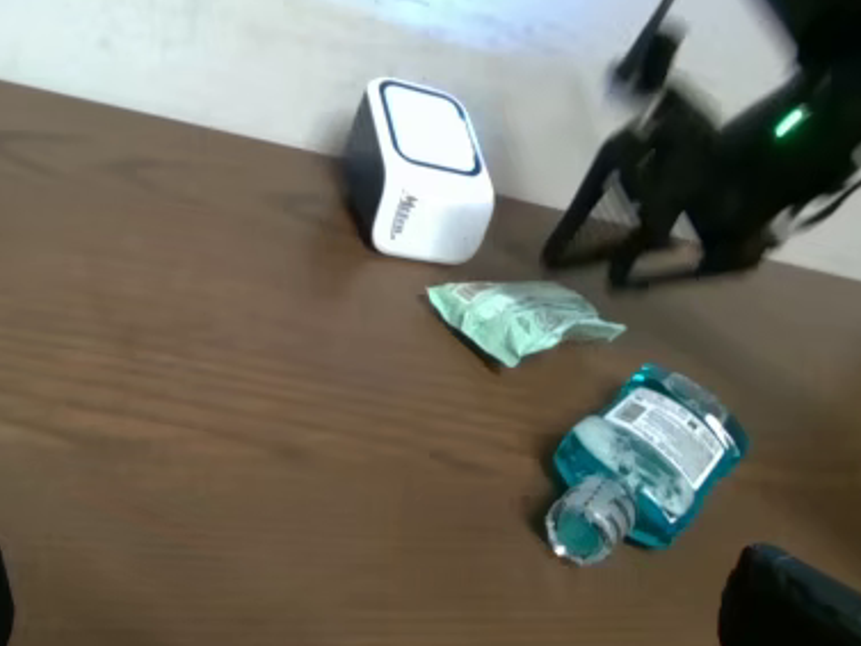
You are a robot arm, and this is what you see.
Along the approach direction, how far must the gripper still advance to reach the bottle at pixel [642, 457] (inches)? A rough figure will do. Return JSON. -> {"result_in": 9}
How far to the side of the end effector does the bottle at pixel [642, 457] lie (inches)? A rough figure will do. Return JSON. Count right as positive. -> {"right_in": 5}
